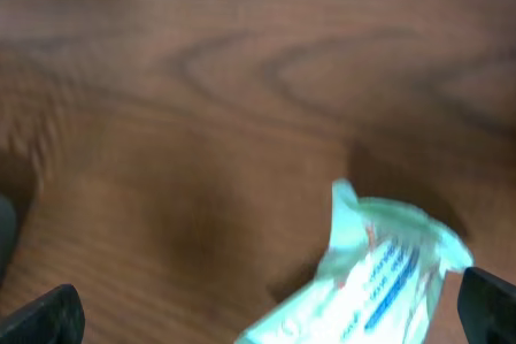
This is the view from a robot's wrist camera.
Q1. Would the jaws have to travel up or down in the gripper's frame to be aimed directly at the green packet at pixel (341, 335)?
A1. down

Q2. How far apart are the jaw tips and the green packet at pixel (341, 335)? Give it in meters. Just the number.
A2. 0.105

